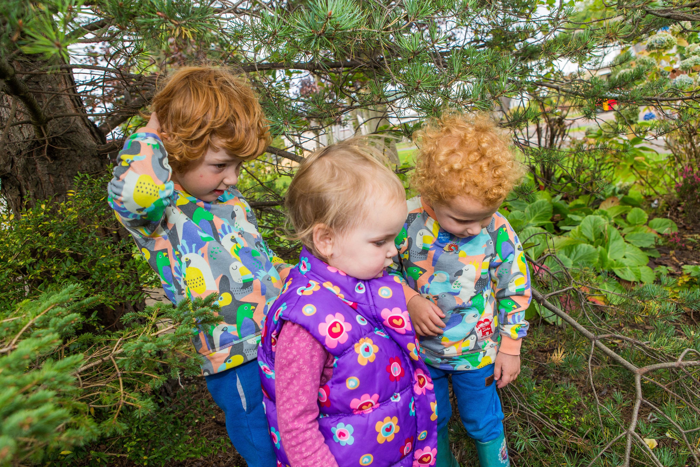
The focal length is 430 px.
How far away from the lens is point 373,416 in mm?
1136

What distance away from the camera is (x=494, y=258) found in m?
1.54

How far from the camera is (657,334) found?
73.2 inches

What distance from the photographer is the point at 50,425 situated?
593mm

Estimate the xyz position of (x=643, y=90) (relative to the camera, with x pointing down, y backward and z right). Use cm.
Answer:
(-70, -207, 142)

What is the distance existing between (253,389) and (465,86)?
1255 mm

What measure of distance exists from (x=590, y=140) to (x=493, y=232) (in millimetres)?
5096

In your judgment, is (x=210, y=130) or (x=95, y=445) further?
(x=95, y=445)

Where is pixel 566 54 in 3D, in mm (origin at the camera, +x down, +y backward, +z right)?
(-757, -1798, 916)

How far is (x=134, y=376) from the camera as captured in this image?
1220 mm

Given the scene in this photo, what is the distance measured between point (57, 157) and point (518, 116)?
220cm

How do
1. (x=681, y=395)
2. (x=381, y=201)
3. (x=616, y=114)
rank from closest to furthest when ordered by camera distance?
1. (x=381, y=201)
2. (x=681, y=395)
3. (x=616, y=114)

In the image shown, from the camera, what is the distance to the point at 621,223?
409cm

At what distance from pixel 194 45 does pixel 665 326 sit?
2.50m

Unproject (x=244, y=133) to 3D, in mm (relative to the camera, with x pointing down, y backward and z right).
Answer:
(-312, -1330, -330)

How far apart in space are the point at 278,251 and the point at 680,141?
4342 millimetres

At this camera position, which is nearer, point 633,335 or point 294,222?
point 294,222

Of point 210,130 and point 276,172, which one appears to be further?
point 276,172

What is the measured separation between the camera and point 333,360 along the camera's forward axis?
1.12 meters

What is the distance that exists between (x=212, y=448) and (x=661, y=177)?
5076 mm

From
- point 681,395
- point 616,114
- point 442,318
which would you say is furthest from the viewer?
point 616,114

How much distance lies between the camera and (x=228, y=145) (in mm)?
1301

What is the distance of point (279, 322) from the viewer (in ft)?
3.61
